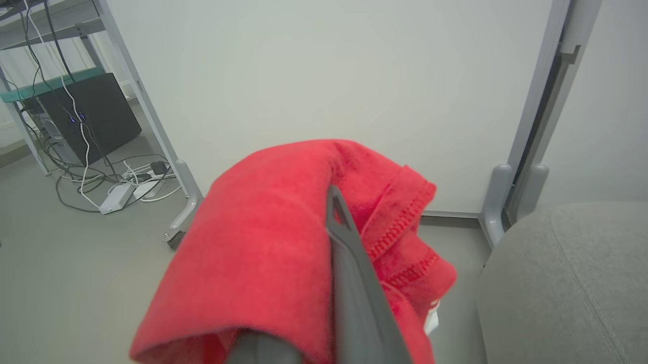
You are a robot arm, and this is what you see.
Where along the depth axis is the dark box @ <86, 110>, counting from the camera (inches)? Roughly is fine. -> 56
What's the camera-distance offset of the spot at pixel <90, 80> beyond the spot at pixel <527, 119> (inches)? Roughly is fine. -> 36
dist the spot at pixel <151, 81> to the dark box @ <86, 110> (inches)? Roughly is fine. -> 48
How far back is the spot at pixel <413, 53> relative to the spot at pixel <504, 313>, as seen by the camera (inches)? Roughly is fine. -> 7
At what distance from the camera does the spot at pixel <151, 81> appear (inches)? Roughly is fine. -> 27
